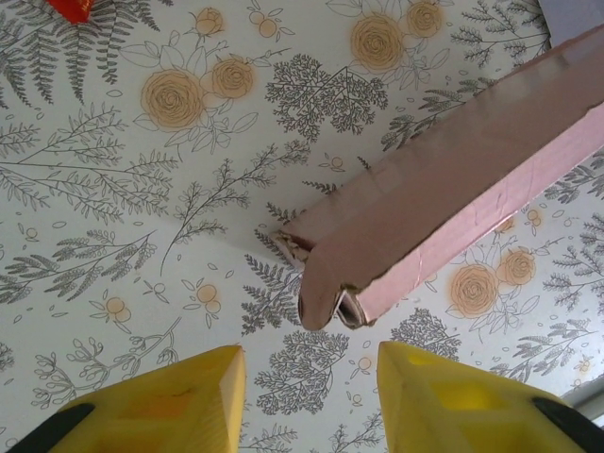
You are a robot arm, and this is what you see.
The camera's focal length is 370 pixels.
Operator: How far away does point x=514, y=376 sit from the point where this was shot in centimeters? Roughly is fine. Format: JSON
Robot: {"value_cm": 28}
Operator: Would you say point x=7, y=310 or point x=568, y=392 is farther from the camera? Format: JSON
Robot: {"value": "point x=568, y=392"}
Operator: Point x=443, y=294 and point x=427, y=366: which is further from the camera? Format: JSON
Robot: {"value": "point x=443, y=294"}
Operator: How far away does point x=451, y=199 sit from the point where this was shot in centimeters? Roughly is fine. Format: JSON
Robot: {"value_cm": 14}
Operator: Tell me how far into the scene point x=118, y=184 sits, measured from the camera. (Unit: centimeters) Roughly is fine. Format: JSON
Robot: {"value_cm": 23}
